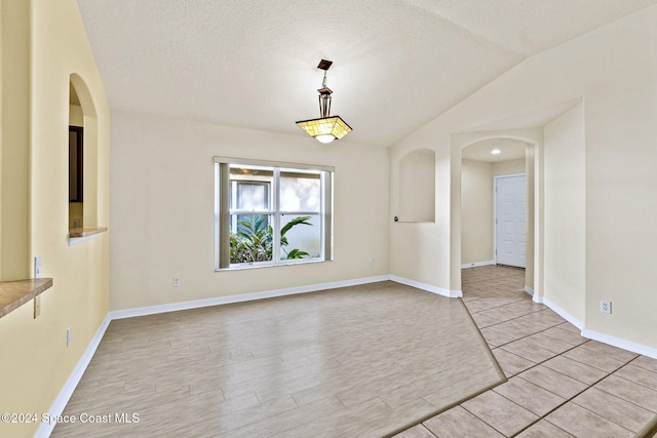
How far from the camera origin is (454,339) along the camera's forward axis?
3158 mm

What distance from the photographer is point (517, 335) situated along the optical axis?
127 inches

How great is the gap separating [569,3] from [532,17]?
0.27m

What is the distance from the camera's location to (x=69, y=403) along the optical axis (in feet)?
6.65

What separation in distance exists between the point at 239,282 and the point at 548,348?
3.75 meters

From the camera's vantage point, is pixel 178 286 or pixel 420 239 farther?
pixel 420 239

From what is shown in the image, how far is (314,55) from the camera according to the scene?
3.16m

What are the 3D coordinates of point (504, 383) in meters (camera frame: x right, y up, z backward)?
(1.32, -1.23, -2.31)

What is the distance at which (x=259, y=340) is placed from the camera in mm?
3125

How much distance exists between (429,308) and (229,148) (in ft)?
11.8

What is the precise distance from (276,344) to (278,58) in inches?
113

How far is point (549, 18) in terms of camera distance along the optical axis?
289cm

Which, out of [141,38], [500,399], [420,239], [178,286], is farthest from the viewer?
[420,239]

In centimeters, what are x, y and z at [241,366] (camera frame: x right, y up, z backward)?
(-72, -123, -257)

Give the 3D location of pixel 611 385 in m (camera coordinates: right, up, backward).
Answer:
(2.09, -1.23, -2.28)

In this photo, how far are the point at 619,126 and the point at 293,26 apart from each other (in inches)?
126

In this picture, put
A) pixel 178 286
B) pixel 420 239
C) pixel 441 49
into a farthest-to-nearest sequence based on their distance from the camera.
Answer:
pixel 420 239 → pixel 178 286 → pixel 441 49

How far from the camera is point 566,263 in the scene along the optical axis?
3.73 meters

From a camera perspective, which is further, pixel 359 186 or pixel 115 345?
pixel 359 186

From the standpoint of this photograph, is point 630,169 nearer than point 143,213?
Yes

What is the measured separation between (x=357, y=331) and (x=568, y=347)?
2.01 m

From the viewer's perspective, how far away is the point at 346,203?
548 cm

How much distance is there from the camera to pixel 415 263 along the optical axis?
5.40 m
